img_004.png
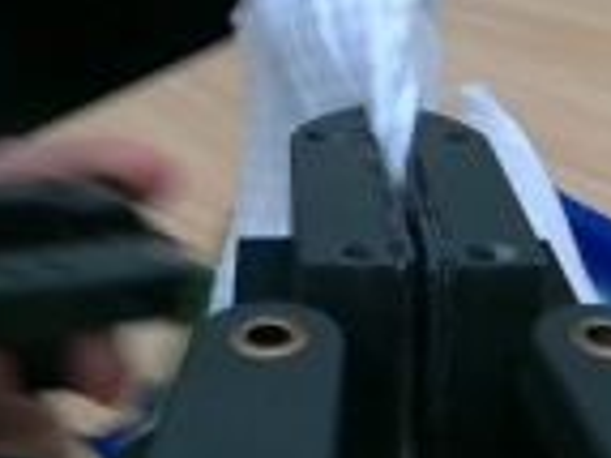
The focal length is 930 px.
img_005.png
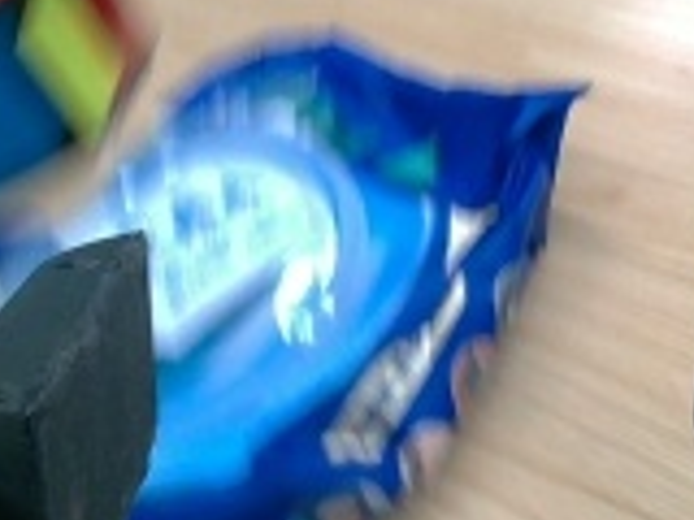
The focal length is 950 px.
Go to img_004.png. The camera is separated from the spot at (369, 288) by 0.081 m.
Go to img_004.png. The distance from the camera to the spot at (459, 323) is 0.080 m.
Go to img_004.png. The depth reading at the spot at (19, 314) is 0.190 m.
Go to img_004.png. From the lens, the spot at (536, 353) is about 0.072 m away.
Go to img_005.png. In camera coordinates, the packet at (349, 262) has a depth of 0.236 m.
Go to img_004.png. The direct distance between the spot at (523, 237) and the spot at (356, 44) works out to 0.049 m.
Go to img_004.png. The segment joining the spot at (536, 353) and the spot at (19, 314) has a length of 0.140 m.
